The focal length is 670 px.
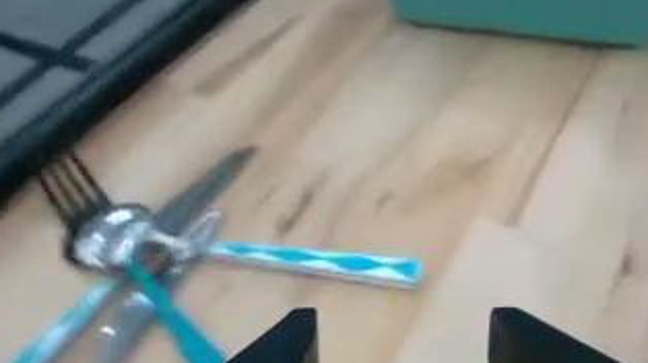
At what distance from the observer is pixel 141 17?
7.003 ft

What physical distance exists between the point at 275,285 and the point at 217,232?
47 mm

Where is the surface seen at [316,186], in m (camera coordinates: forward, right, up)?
(0.346, -0.003, -0.003)

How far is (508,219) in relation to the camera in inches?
12.54

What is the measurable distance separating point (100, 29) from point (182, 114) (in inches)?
73.17

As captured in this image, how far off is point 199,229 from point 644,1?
28.0 centimetres

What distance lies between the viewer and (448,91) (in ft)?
1.295

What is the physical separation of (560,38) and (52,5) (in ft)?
7.112

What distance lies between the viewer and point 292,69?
42.5 centimetres

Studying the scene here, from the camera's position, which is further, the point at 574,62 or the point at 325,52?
the point at 325,52

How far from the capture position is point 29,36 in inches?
83.65

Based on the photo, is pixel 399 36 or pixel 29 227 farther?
pixel 399 36

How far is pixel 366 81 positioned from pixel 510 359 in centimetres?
32.7

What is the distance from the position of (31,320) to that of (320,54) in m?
0.235

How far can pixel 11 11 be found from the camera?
224.6cm

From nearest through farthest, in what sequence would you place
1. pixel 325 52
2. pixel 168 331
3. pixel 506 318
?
pixel 506 318
pixel 168 331
pixel 325 52

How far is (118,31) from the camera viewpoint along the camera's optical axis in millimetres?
2087

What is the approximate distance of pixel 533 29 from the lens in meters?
0.415

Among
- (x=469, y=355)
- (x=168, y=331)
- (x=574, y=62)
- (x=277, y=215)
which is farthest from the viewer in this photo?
(x=574, y=62)

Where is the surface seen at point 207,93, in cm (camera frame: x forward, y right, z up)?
(41.3, -7.0, 5.3)

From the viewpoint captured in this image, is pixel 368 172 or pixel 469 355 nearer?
pixel 469 355

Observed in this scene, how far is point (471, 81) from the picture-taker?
0.400 meters

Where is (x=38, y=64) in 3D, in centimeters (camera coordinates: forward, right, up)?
(200.4, -83.5, 33.9)
